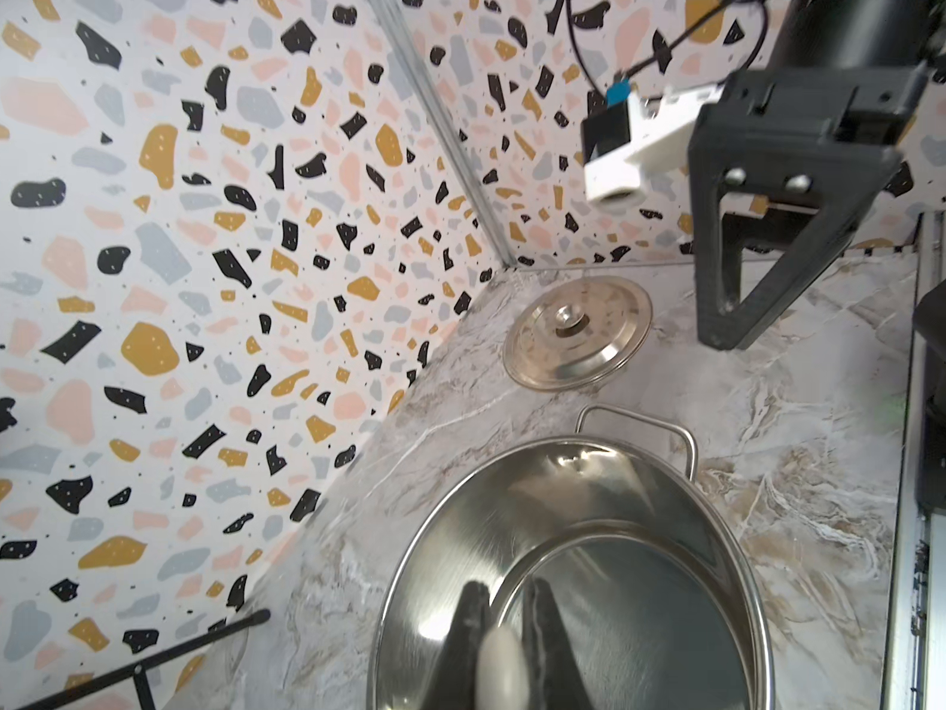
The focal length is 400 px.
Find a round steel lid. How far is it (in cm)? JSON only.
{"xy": [577, 335], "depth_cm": 65.0}
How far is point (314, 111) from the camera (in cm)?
63.8
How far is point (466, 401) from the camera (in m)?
0.69
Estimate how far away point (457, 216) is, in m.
0.87
